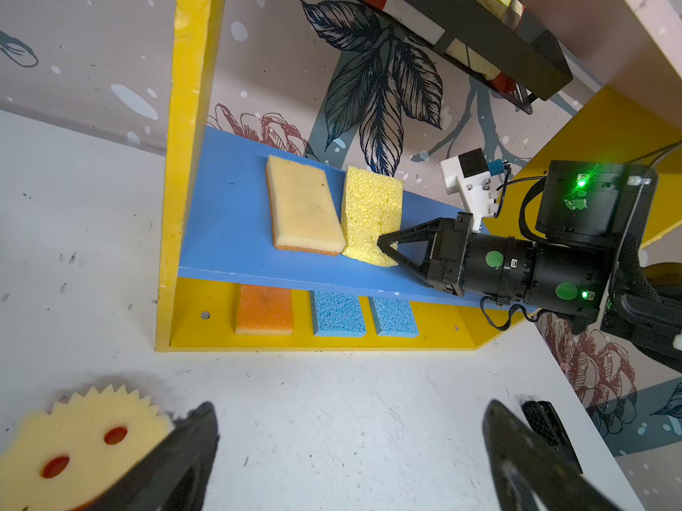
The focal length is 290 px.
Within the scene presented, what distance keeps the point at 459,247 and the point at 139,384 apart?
334mm

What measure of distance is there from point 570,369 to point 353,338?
607mm

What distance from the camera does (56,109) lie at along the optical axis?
0.450 metres

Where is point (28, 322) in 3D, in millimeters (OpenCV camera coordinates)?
(-296, 60, 282)

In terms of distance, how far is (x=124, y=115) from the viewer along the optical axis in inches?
18.64

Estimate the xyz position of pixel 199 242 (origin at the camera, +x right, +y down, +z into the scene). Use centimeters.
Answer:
(-11.9, -1.1, 24.7)

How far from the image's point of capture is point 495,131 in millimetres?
615

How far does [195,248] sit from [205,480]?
7.29 inches

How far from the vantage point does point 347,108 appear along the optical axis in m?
0.530

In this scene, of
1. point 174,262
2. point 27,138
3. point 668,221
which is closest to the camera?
point 174,262

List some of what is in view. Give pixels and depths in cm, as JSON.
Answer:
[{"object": "round yellow smiley-face sponge", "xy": [87, 415], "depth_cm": 23.5}]

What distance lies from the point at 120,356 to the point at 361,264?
0.261m

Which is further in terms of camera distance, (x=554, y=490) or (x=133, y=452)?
(x=133, y=452)

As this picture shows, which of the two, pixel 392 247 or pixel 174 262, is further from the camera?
pixel 392 247

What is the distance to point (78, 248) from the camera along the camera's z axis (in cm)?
34.1

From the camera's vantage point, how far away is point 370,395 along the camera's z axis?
0.392m

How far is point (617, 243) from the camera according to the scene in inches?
8.31

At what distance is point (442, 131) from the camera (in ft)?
1.952
